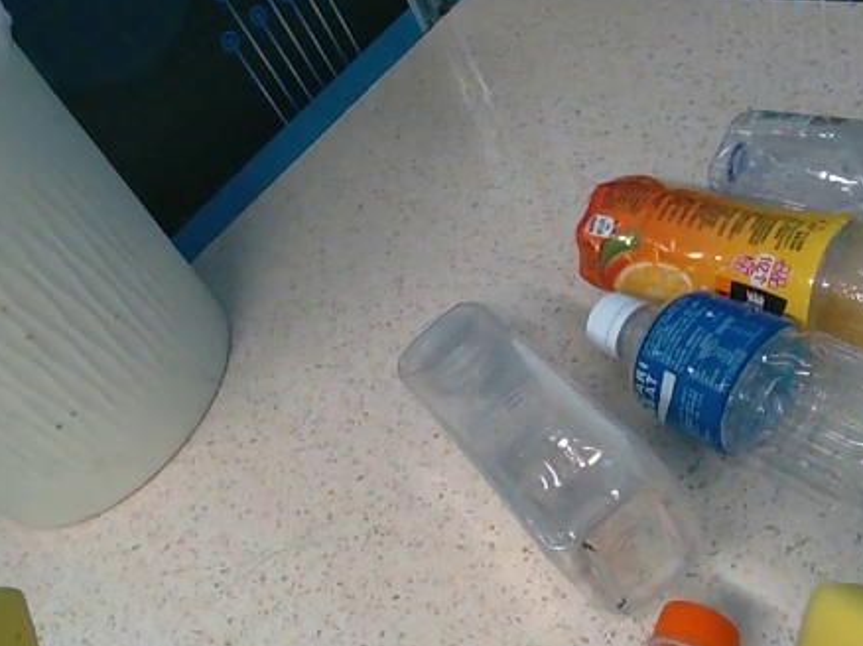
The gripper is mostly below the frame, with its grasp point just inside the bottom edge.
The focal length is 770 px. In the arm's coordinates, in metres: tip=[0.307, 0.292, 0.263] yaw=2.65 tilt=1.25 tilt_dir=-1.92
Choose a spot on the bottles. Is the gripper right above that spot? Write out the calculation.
Bottles: at (716, 381)
Where the gripper would land: below the picture
Gap right in the picture ≈ 0.054 m
Gap up in the picture ≈ 0.164 m
Picture right, in the arm's axes = (cos(yaw), sin(yaw)) = (cos(2.65), sin(2.65)) = (-0.882, 0.472)
Picture up, in the arm's axes = (-sin(yaw), cos(yaw)) = (-0.472, -0.882)
Move = gap right * picture right + gap up * picture up = 0.054 * (-0.882, 0.472) + 0.164 * (-0.472, -0.882) = (-0.125, -0.119) m
New position = tip + move = (0.307, 0.292) + (-0.125, -0.119) = (0.182, 0.173) m
Length of the move = sqrt((-0.125)^2 + (-0.119)^2) = 0.173 m
Lined up (within 0.02 m)? 0.173 >= 0.02, so no
